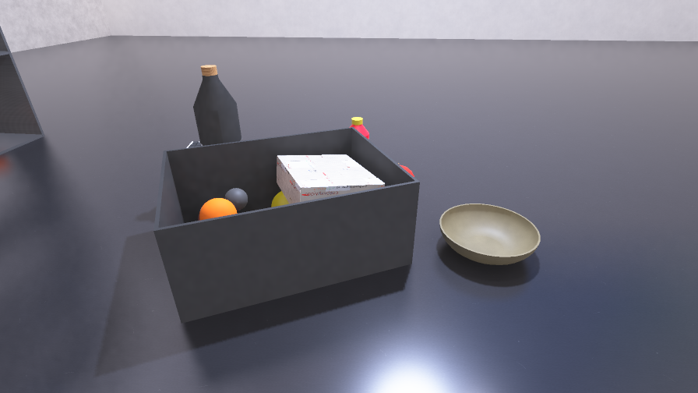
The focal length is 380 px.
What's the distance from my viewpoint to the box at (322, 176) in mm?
Maybe 697 millimeters.

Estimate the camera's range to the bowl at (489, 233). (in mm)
Around 784 millimeters.

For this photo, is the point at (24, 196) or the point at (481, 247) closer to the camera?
The point at (481, 247) is nearer.

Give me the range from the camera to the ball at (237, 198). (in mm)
Somewhere near 764 millimeters.

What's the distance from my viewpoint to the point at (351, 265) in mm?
Somewhere near 655 millimeters.

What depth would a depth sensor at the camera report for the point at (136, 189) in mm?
Depth: 968 millimeters.

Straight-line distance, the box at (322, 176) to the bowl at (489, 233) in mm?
I get 367 millimeters.

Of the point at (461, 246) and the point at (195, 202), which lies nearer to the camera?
The point at (461, 246) is closest.

